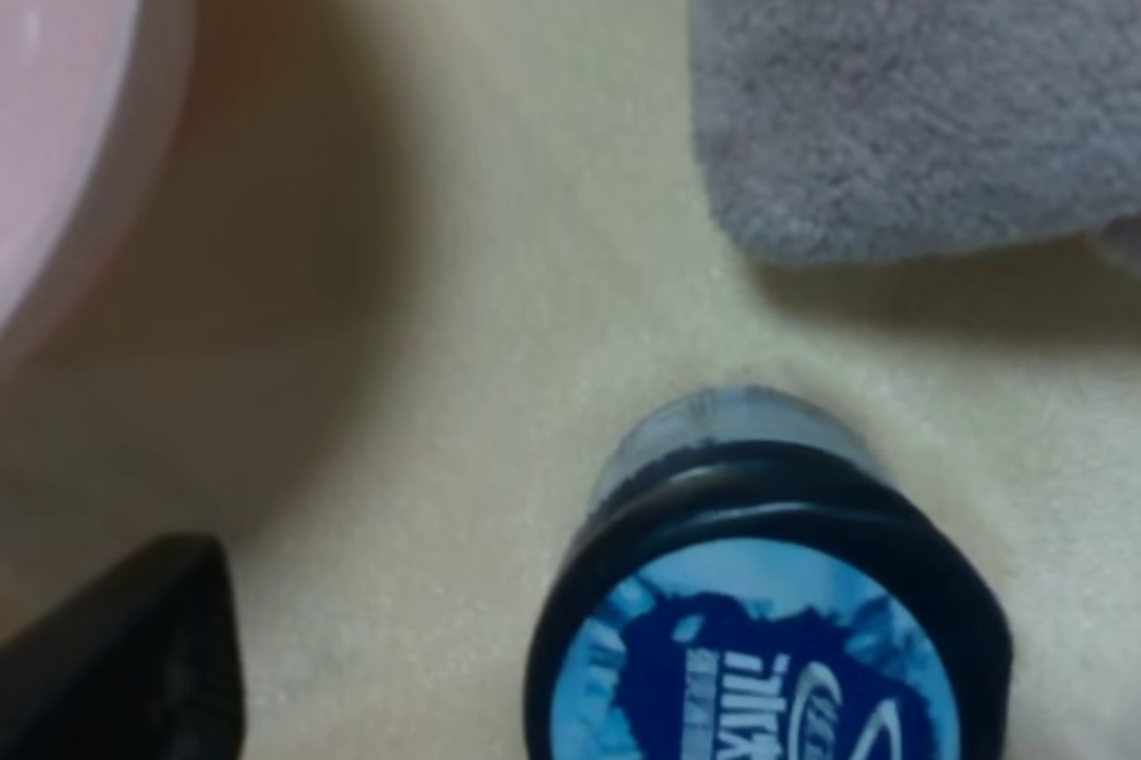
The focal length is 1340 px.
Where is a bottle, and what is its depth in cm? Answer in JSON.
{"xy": [764, 633], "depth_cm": 12.5}
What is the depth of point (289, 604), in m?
0.211
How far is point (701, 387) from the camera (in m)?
0.212
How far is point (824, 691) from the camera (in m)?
0.125
